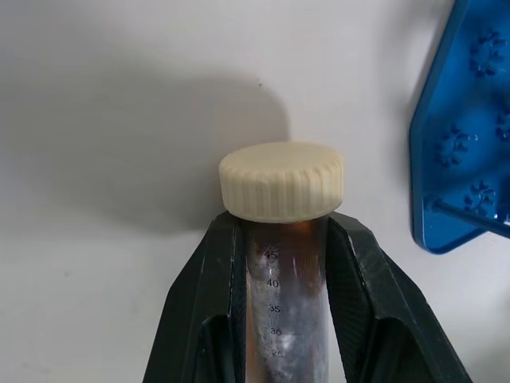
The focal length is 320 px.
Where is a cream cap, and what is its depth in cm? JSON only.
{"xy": [280, 180], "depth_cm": 7.2}
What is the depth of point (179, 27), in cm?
8.1
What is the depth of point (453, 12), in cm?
11.2
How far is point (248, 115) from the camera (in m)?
0.095
